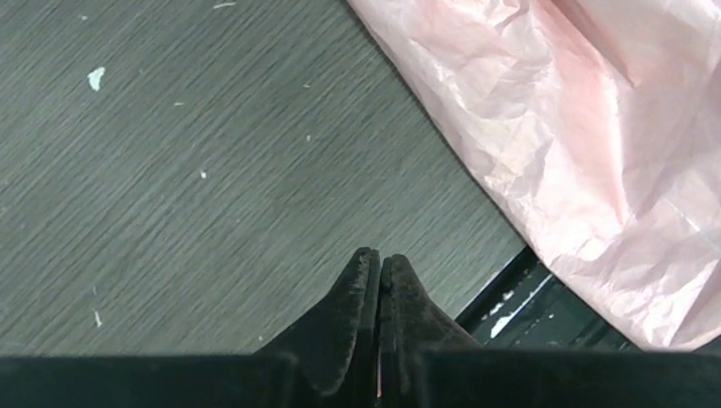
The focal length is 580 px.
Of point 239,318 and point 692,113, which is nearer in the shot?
point 692,113

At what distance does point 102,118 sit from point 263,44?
78mm

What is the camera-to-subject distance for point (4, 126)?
0.257m

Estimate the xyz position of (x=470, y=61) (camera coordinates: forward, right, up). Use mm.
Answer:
(238, 46, 59)

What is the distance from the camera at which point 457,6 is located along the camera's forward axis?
23.7 centimetres

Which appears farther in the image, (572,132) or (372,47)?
(372,47)

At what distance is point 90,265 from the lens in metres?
0.260

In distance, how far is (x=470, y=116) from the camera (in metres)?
0.241

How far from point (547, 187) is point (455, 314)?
0.237ft

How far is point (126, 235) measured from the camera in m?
0.260

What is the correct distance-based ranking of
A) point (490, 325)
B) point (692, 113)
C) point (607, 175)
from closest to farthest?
point (692, 113) < point (607, 175) < point (490, 325)

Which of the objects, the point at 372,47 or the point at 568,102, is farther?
the point at 372,47

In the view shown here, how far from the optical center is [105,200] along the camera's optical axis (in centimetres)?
25.9

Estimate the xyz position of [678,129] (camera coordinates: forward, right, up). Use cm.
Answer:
(23.0, 13.1, 3.1)

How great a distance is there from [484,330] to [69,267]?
188mm

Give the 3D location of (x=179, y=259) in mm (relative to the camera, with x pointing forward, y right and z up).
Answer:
(262, -80, -25)

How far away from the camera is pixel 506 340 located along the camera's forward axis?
0.884ft

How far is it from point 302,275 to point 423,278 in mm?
55

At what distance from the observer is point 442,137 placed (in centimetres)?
26.6

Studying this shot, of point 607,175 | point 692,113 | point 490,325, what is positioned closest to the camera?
point 692,113

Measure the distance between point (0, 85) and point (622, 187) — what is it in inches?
10.83

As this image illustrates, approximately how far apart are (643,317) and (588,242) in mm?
39

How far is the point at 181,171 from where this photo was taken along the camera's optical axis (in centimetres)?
26.1
